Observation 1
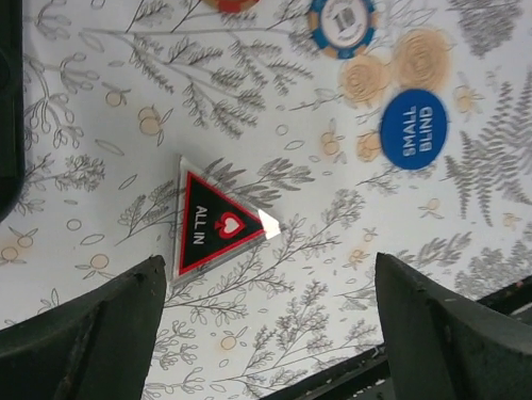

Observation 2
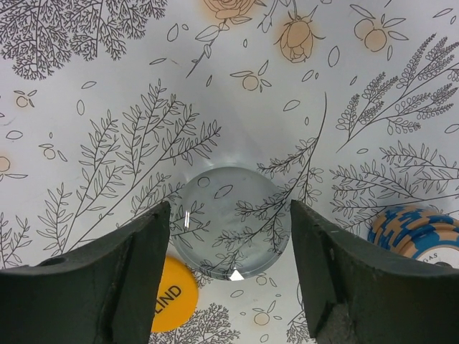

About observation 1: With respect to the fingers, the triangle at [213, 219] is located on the left.
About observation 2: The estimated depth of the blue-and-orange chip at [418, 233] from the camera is 12 centimeters.
